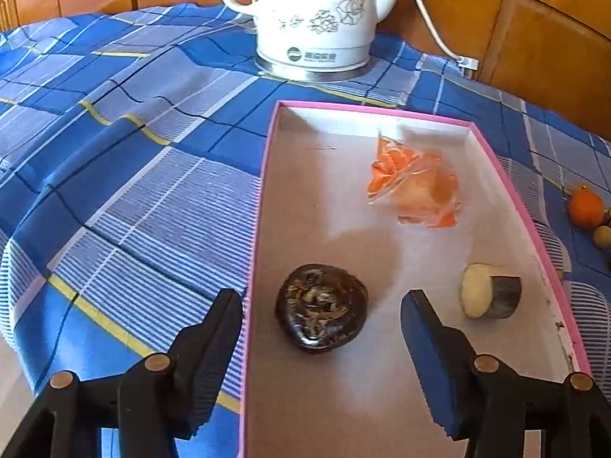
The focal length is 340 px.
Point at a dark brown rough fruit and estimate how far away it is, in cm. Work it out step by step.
Pixel: (321, 303)
Edge pixels: (282, 284), (358, 332)
Size in the image = sqrt((358 - 282)^2 + (332 - 284)^2) = 90 px
Physical size: about 4.5 cm
Distance = focal length * physical size / size in the image = 340 * 4.5 / 90 = 17.0 cm
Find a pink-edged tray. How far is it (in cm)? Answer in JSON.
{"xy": [345, 454], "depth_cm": 12.9}
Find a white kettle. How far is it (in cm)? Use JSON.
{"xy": [321, 4], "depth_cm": 32.3}
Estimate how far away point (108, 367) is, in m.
0.145
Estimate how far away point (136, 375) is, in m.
0.066
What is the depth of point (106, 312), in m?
0.165
